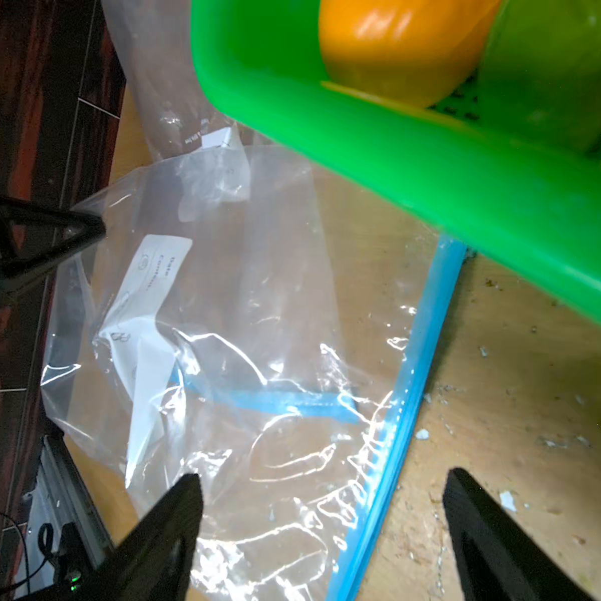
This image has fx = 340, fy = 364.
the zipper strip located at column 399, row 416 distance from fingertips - 7 cm
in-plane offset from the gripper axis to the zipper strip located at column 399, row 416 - 4 cm right; 3 cm down
